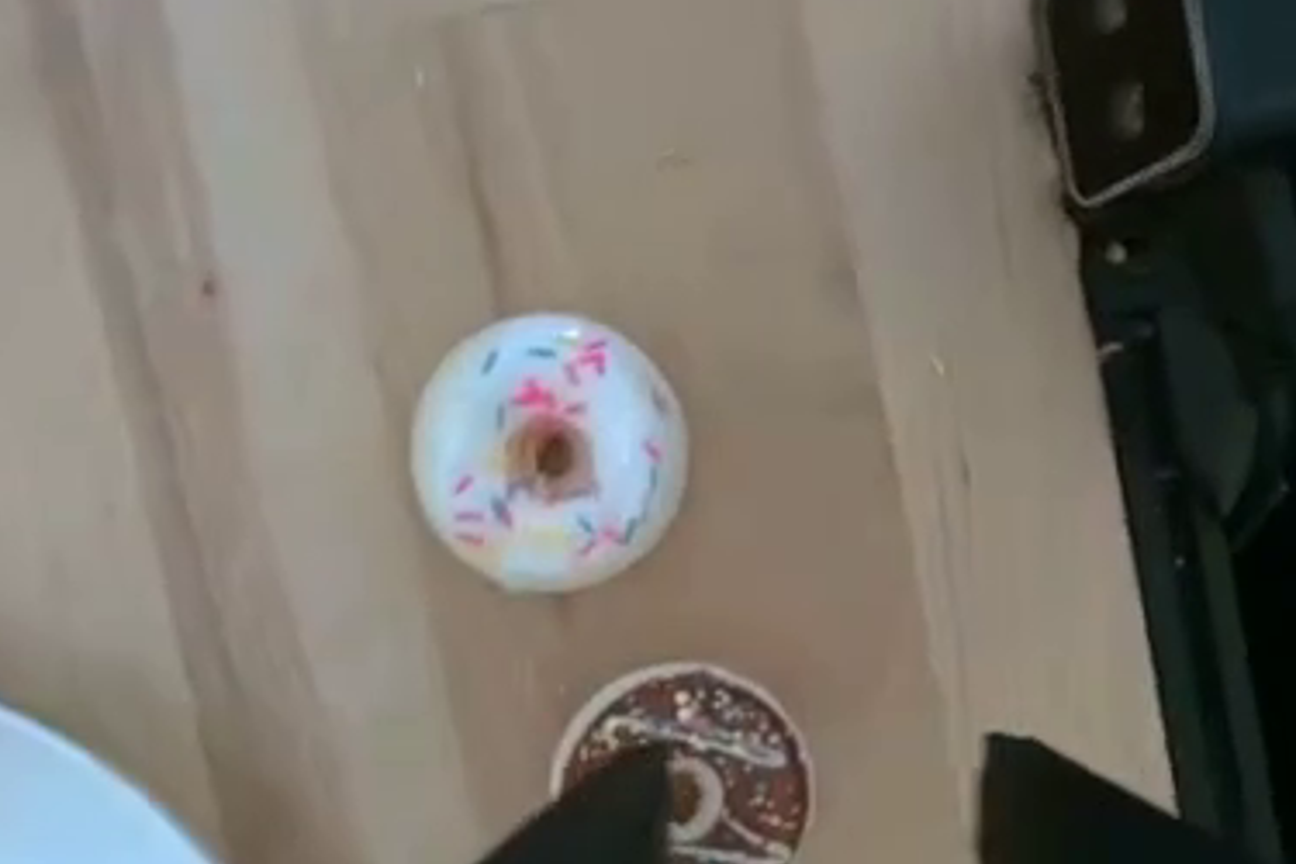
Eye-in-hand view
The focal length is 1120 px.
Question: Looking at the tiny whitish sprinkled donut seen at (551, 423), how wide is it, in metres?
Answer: 0.049 m.

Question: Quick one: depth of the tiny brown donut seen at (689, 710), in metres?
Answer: 0.203 m.

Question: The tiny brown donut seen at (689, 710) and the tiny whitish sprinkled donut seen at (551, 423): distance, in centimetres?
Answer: 5.7 cm.

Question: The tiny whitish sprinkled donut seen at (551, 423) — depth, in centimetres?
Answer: 19.7 cm.

